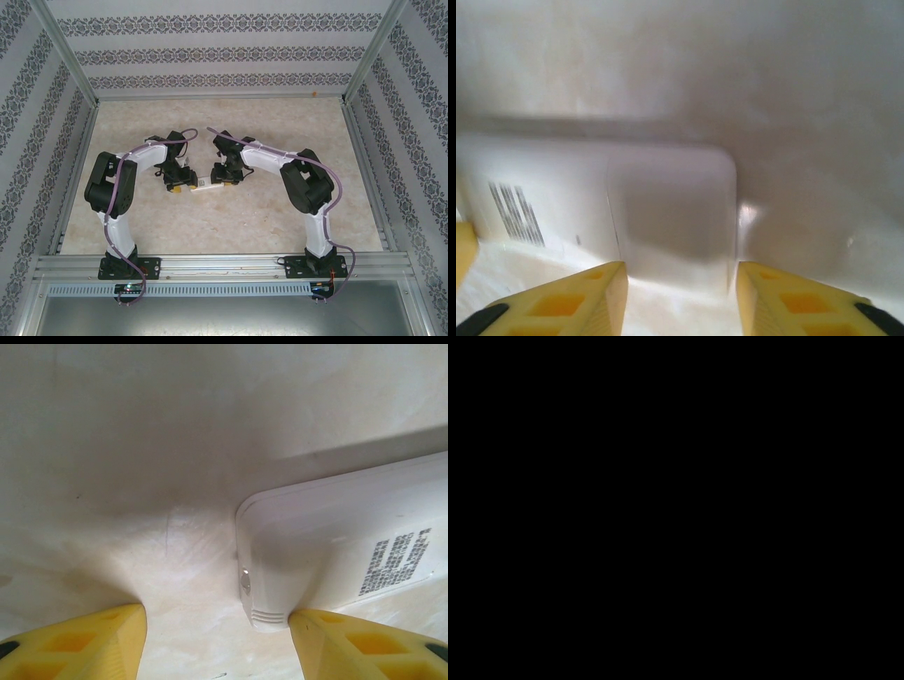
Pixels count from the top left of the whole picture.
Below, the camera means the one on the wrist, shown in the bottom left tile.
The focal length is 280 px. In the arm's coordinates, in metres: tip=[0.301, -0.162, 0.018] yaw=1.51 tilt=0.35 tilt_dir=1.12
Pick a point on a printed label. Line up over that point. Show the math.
Printed label: at (396, 561)
Going straight down, the gripper lands at: (216, 600)
Offset right in the picture ≈ 0.053 m
Offset up in the picture ≈ 0.021 m
Picture right, in the arm's axes = (cos(yaw), sin(yaw)) = (cos(1.51), sin(1.51)) = (0.061, 0.998)
Picture up, in the arm's axes = (-sin(yaw), cos(yaw)) = (-0.998, 0.061)
Move = offset right × picture right + offset up × picture up = 0.053 × (0.061, 0.998) + 0.021 × (-0.998, 0.061) = (-0.018, 0.054) m
New position = tip + move = (0.301, -0.162) + (-0.018, 0.054) = (0.283, -0.108) m
Length of the move = √((-0.018)² + 0.054²) = 0.057 m
Lined up to begin with (within 0.02 m)? 0.057 ≥ 0.02, so no
